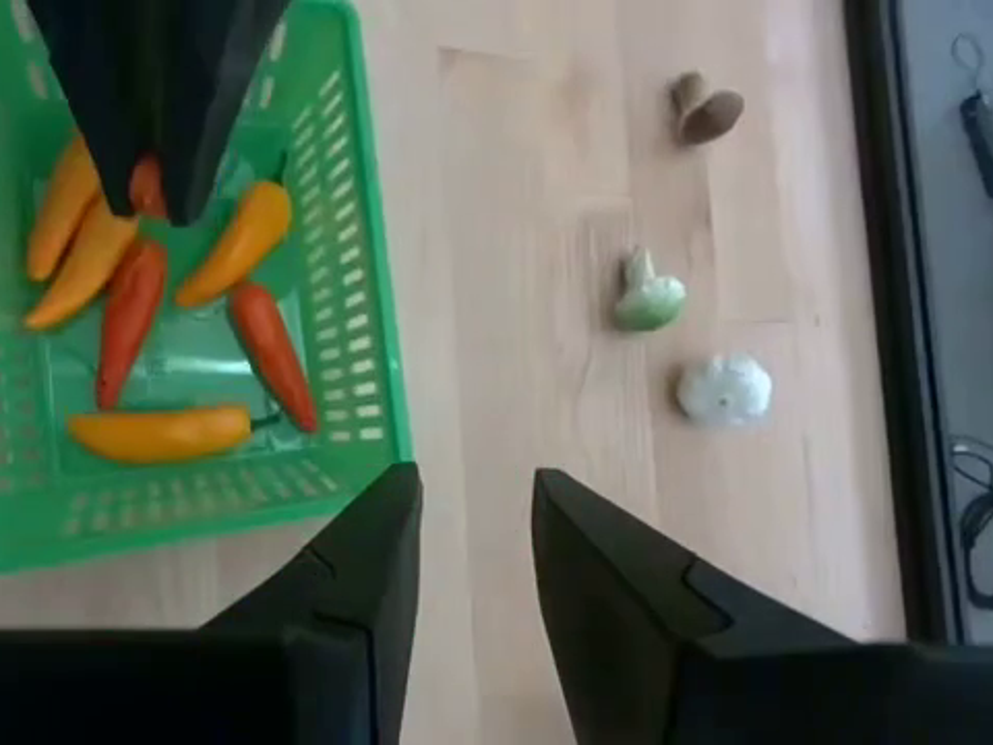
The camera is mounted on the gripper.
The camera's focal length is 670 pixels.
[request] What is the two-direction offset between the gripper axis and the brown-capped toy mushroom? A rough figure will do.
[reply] 12 centimetres to the right, 6 centimetres up
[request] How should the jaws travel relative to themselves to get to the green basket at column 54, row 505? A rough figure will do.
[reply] 11 centimetres to the left, 4 centimetres down, 7 centimetres forward
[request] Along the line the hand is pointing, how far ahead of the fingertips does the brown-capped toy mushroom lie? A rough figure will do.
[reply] Approx. 23 centimetres
